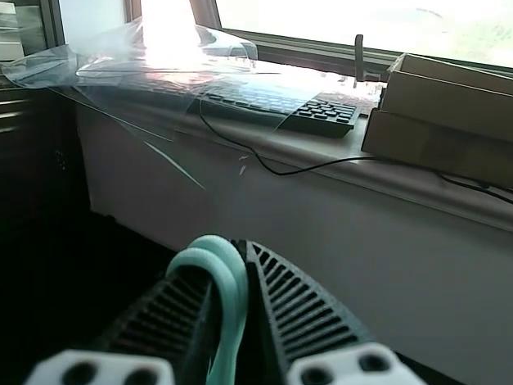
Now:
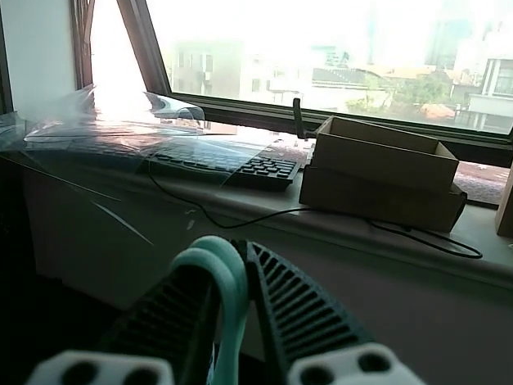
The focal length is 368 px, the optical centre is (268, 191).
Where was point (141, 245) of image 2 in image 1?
[191, 187]
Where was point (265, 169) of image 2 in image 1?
[323, 112]
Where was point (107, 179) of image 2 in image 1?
[158, 118]
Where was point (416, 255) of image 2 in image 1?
[494, 215]
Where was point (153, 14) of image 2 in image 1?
out of view
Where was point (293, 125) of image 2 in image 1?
[353, 66]
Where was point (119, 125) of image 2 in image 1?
[168, 61]
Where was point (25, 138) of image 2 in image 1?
[77, 72]
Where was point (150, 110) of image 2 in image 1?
[200, 45]
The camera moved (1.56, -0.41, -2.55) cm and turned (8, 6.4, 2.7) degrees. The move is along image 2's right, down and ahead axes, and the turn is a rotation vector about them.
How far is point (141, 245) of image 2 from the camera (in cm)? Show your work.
In image 1: (191, 187)
Lens distortion: small
With the camera's turn undone = (191, 187) rotated by (-8, -6.4, -2.7) degrees = (147, 244)
Shift in x = 147 - 141 = 6 px, too small to triangulate
Depth by eye ~ 50.6 cm
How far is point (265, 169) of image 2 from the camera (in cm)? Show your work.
In image 1: (323, 112)
Lens distortion: small
With the camera's turn undone = (323, 112) rotated by (-8, -6.4, -2.7) degrees = (278, 164)
Shift in x = 278 - 265 = 13 px
Pixels from centre = 278 - 268 = 10 px
Depth = (focal length * move right - pixels from centre * move ahead) / shift = (368 * 1.56 - 10 * (-2.55)) / 13 = (574.08 - (-25.5)) / 13 = 599.58 / 13 = 46.1 cm
